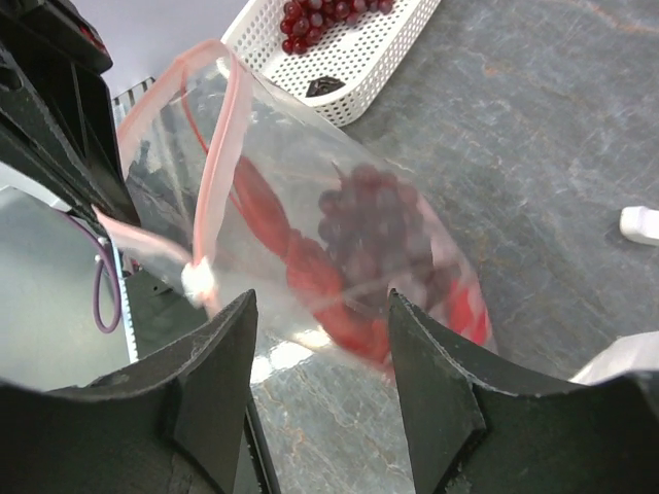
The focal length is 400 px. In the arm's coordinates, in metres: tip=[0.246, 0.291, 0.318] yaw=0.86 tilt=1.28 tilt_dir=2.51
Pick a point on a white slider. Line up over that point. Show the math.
White slider: at (639, 221)
Where the gripper would land: (407, 378)
Error right in the image ≈ 0.236 m
Error up in the image ≈ 0.131 m
Image right, in the arm's axes = (cos(yaw), sin(yaw)) = (cos(0.86), sin(0.86)) = (0.652, 0.758)
Image up, in the arm's axes = (-sin(yaw), cos(yaw)) = (-0.758, 0.652)
Move = error right · image right + error up · image up = 0.236 · (0.652, 0.758) + 0.131 · (-0.758, 0.652) = (0.055, 0.264) m
Goal = tip + move = (0.246, 0.291) + (0.055, 0.264) = (0.301, 0.555) m
Length of the move = √(0.055² + 0.264²) = 0.270 m
Lined up to begin with (within 0.02 m)? 0.270 ≥ 0.02, so no
